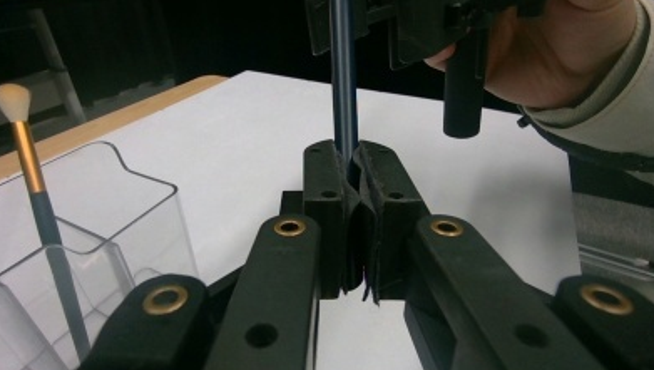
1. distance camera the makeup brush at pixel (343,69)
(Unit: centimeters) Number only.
10.5
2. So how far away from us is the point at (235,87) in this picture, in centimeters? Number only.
58.1
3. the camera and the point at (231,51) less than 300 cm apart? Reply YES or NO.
YES
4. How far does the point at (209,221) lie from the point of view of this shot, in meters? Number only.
0.306
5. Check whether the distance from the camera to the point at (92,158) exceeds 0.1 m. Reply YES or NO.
YES
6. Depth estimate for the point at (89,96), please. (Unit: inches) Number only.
86.3
